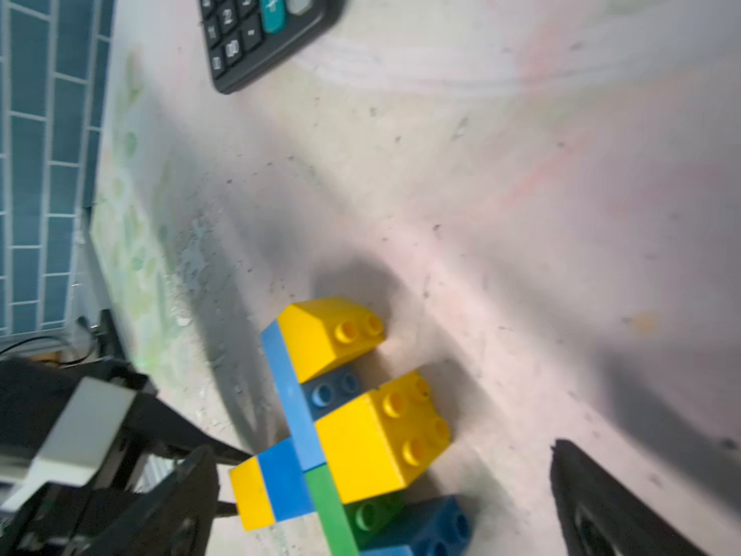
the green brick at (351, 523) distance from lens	13.4 cm
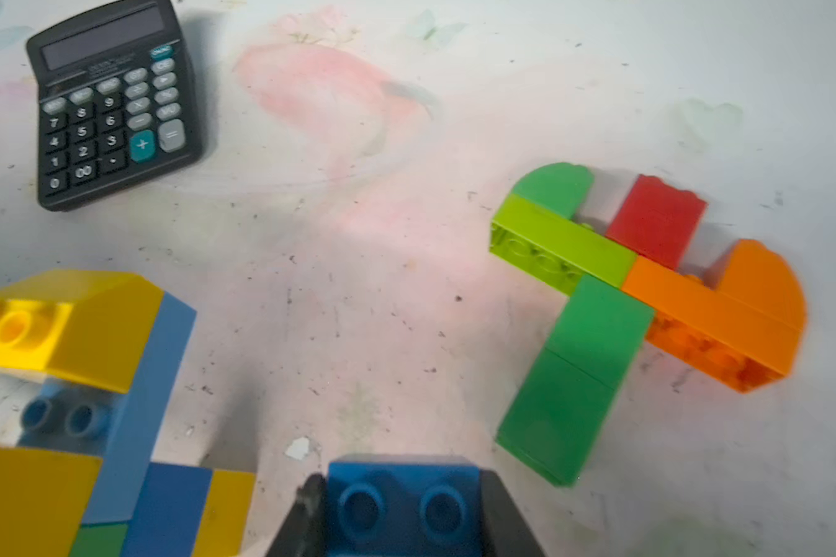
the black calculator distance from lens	31.3 cm
